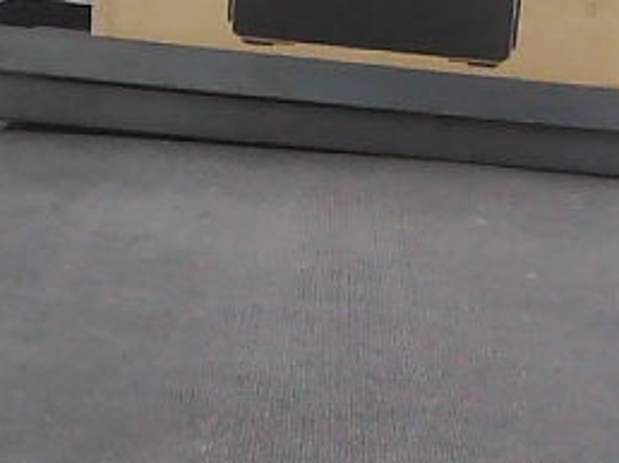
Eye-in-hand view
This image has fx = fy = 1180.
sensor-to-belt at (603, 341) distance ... 64.2cm
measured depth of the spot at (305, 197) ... 86.8cm
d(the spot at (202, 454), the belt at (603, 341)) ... 25.4cm
